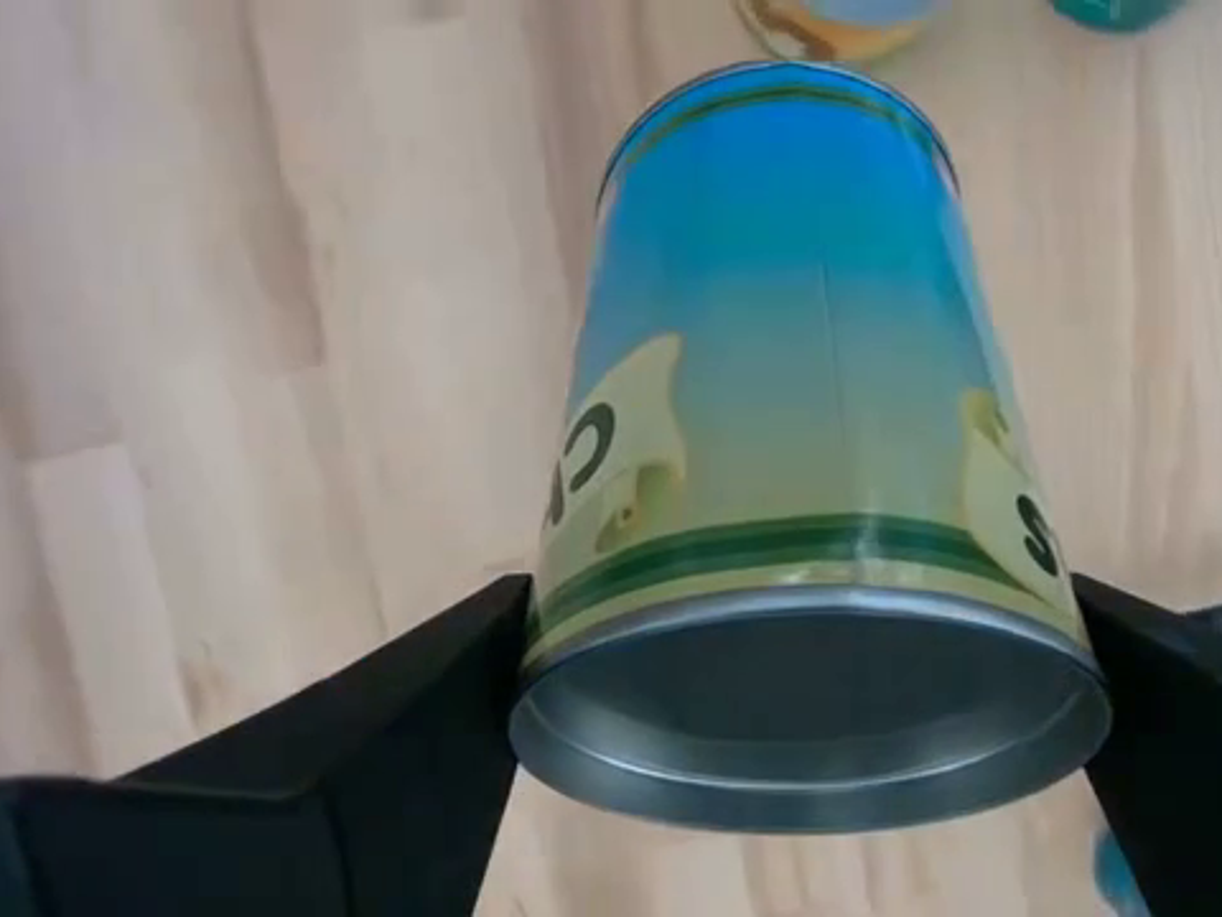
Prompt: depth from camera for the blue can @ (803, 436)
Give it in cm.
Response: 8.4 centimeters

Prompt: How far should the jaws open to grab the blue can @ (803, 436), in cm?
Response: 5.7 centimeters

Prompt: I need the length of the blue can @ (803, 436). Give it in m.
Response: 0.108 meters

